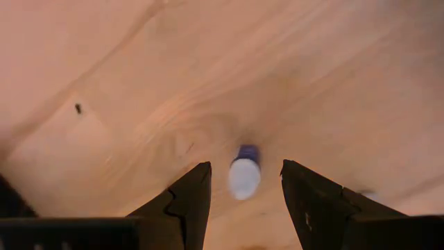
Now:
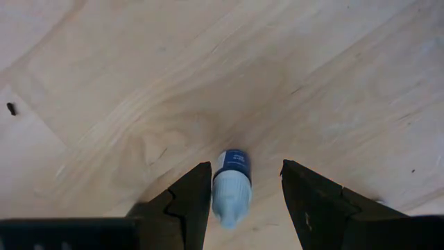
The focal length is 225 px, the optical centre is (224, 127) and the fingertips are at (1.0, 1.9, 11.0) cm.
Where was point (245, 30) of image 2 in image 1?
[259, 52]
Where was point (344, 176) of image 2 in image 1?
[342, 169]
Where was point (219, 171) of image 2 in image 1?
[234, 162]
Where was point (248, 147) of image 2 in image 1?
[260, 143]
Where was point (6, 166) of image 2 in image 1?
[69, 154]
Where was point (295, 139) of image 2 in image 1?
[299, 137]
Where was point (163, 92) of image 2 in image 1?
[192, 99]
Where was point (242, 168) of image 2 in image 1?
[254, 160]
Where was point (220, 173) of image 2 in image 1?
[235, 164]
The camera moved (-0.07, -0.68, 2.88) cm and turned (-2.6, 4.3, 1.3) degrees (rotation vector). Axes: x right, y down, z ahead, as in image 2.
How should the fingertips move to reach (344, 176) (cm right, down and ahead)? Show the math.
Match in image 1: (342, 169)
Lens distortion: small
With the camera's turn undone = (342, 169) rotated by (2.6, -4.3, -1.3) degrees = (321, 155)
Disparity in x = 321 - 344 = -23 px
Pixels from centre = 321 - 224 = 97 px
Depth = (focal length * move right - pixels from centre * move ahead) / disparity = (225 * (-0.07) - 97 * 2.88) / (-23) = (-15.75 - 279.36) / (-23) = -295.11 / (-23) = 12.8 cm
Right of the camera = (x - centre x) * depth / focal length = (344 - 224) * 12.8 / 225 = 6.8 cm
Down from the camera = (y - centre y) * depth / focal length = (176 - 127) * 12.8 / 225 = 2.8 cm
From the fingertips = (right, down, depth) - fingertips = (6.8, 2.8, 12.8) - (1.0, 1.9, 11.0) = (5.8, 0.9, 1.8) cm
Would the fingertips close on that exact spot? no
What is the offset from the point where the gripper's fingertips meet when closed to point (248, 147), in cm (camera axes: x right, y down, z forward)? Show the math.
Match in image 1: (260, 143)
Lens distortion: small
With the camera's turn undone = (260, 143) rotated by (2.6, -4.3, -1.3) degrees = (243, 132)
Disparity in y = 132 - 147 = -15 px
Pixels from centre = 132 - 127 = 5 px
Depth = (focal length * move down - pixels from centre * move ahead) / disparity = (225 * (-0.68) - 5 * 2.88) / (-15) = (-153 - 14.4) / (-15) = -167.4 / (-15) = 11.2 cm
Right of the camera = (x - centre x) * depth / focal length = (248 - 224) * 11.2 / 225 = 1.2 cm
Down from the camera = (y - centre y) * depth / focal length = (147 - 127) * 11.2 / 225 = 1.0 cm
From the fingertips = (right, down, depth) - fingertips = (1.2, 1.0, 11.2) - (1.0, 1.9, 11.0) = (0.2, -0.9, 0.2) cm
Would the fingertips close on that exact spot? yes
